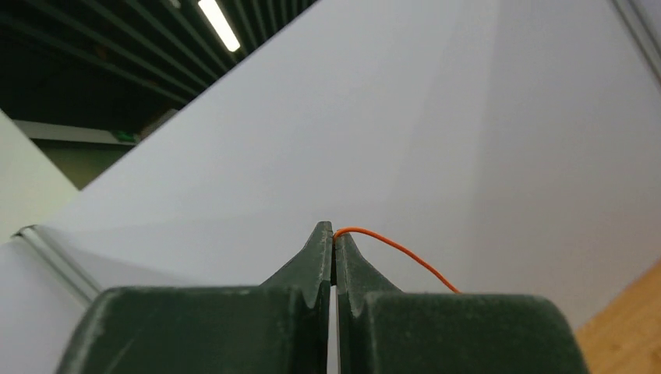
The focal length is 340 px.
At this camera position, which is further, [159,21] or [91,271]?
[159,21]

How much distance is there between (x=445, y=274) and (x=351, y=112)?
406 millimetres

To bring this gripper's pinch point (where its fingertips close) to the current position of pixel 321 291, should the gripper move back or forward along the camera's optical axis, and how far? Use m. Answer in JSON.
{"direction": "back", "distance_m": 0.070}

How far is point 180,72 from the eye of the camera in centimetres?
323.5

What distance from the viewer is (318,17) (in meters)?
0.65

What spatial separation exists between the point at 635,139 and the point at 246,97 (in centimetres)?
85.7

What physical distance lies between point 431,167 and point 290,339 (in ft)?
2.31

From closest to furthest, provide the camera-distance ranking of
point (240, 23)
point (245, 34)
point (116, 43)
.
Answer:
point (116, 43) → point (240, 23) → point (245, 34)

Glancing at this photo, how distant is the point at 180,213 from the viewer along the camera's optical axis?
661mm

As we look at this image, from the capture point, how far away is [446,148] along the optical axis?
2.321 feet

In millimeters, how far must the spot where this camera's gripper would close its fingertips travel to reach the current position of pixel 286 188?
540

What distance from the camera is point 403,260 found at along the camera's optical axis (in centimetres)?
72.3

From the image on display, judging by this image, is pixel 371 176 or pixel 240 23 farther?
pixel 240 23

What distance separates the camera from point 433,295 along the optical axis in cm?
3.5

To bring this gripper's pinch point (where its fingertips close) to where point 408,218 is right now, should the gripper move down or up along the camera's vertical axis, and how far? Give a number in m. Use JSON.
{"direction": "down", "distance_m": 0.041}

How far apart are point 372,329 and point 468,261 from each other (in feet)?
2.54

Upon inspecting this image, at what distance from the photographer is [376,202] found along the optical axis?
704 millimetres

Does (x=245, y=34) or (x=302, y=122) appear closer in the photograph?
(x=302, y=122)

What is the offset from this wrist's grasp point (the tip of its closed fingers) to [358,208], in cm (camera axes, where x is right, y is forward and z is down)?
(4.7, 55.2, 1.9)

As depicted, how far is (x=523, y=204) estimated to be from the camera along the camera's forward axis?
0.74m

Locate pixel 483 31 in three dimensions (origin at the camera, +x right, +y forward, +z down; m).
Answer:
(0.302, 0.685, -0.326)

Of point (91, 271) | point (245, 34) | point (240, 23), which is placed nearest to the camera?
point (91, 271)

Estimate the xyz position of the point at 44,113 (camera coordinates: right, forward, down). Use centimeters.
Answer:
(-206.9, 235.2, -54.6)

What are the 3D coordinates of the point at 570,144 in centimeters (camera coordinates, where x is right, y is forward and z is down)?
(51.8, 73.5, -10.1)

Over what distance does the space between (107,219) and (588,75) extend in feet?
3.40

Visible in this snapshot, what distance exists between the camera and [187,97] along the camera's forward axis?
3713 millimetres

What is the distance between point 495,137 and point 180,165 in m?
0.65
